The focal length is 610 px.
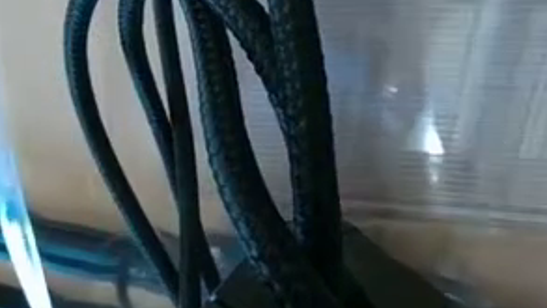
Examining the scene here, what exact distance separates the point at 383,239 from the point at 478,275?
0.046 m

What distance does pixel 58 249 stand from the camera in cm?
31.5

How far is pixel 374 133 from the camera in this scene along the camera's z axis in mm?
266

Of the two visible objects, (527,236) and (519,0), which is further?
(527,236)

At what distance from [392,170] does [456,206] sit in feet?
0.106

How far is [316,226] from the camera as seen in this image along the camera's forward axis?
7.8 cm

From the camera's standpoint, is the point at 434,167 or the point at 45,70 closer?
the point at 434,167

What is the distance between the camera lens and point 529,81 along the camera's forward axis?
242mm

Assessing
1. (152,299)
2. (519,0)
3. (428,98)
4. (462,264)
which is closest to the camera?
(519,0)

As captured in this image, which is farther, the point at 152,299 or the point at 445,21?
the point at 152,299

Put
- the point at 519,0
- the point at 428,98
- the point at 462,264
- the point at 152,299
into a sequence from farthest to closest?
1. the point at 152,299
2. the point at 462,264
3. the point at 428,98
4. the point at 519,0

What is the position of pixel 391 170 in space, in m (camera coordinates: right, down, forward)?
(0.052, 0.008, 0.271)

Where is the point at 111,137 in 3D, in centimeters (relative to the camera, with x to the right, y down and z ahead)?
(-8.1, -0.8, 29.9)

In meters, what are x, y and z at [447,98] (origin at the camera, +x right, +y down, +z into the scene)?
(0.072, -0.023, 0.253)

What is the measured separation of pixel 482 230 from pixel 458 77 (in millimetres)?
72

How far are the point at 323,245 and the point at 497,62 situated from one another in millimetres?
190

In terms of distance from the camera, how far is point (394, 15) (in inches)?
9.60

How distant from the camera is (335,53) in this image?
256mm

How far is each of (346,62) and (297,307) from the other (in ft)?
0.641

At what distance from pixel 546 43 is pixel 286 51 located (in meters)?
0.192

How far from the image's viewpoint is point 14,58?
0.294 metres

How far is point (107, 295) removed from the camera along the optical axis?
0.323 meters

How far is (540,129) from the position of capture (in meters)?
0.249
